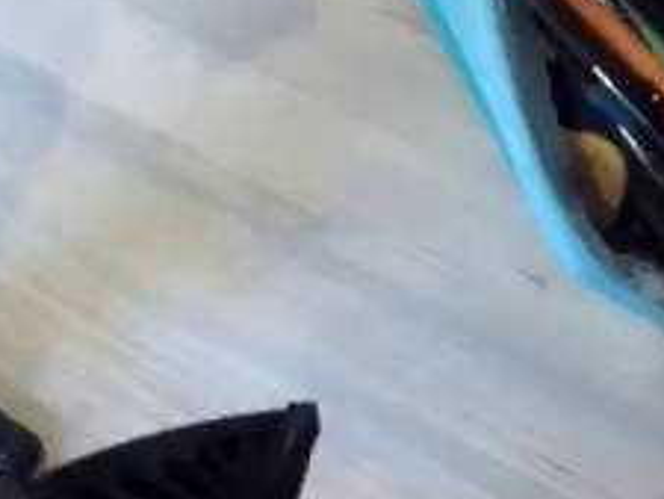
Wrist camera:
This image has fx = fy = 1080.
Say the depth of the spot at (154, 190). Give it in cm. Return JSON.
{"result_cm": 53.0}
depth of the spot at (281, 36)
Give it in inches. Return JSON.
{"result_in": 20.4}
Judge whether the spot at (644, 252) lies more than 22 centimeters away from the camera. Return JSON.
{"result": true}
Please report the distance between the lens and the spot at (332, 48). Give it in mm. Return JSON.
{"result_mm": 504}
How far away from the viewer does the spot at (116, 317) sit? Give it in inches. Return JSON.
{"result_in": 20.7}
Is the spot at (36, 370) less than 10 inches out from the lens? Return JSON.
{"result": false}
